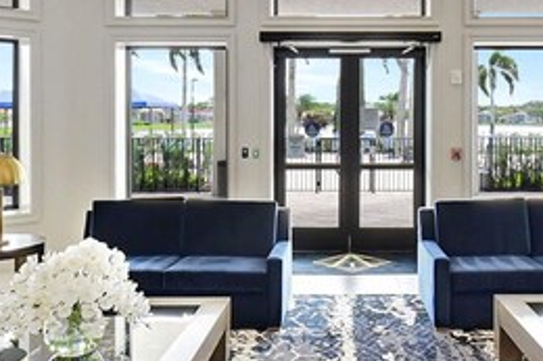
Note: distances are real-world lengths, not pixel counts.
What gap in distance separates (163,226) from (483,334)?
2582 millimetres

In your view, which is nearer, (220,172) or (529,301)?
(529,301)

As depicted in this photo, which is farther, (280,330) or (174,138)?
(174,138)

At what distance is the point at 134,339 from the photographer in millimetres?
3330

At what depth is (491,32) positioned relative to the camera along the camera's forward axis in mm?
6099

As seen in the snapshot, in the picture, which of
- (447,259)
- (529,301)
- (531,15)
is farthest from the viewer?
(531,15)

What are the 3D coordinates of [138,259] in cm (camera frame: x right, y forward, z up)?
(-96, 506, -58)

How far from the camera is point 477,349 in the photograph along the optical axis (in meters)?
4.11

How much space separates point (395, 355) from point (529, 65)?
3707mm

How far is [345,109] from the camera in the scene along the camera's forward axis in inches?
263

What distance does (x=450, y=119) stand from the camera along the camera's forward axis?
245 inches

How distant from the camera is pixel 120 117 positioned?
6698 mm

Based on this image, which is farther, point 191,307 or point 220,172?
point 220,172

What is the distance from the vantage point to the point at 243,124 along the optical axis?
645cm

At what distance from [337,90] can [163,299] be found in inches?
131

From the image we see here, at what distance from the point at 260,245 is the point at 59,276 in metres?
2.51

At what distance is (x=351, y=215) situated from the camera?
22.5 feet

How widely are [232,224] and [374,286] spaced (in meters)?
1.41

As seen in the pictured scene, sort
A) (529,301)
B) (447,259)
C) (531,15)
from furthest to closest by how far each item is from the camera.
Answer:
1. (531,15)
2. (447,259)
3. (529,301)

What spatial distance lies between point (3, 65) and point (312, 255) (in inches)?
139

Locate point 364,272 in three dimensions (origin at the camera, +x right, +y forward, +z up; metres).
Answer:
(0.91, 6.19, -0.87)

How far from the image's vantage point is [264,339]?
176 inches

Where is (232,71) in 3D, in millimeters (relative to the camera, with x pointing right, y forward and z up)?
(-353, 6384, 1068)
